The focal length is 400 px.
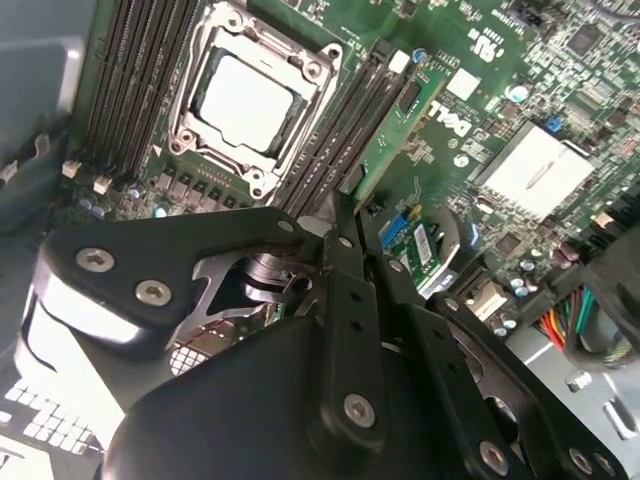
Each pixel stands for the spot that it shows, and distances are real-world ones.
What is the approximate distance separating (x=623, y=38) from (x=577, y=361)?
16.8 centimetres

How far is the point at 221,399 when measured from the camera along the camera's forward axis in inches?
2.50

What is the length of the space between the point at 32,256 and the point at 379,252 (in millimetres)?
222

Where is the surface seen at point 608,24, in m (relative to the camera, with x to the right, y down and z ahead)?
(0.139, -0.102, 0.188)

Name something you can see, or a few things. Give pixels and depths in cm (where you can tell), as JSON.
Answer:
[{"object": "socket", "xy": [251, 100], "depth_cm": 21.6}, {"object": "ram", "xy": [400, 131]}]

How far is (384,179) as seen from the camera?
240 mm

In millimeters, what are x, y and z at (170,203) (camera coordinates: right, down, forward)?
(-98, -22, 262)

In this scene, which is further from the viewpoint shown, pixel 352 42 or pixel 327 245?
pixel 352 42

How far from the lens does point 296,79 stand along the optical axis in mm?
209

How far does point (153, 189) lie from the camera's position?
0.847ft

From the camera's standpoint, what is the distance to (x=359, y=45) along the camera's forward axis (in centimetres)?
20.3

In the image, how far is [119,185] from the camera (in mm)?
248

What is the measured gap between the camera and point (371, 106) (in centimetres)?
21.5

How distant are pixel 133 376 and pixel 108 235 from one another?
29mm

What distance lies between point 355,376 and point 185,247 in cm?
4.6

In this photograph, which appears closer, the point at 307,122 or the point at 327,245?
the point at 327,245

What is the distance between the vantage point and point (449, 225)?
0.200 metres

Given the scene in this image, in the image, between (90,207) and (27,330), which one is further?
(90,207)
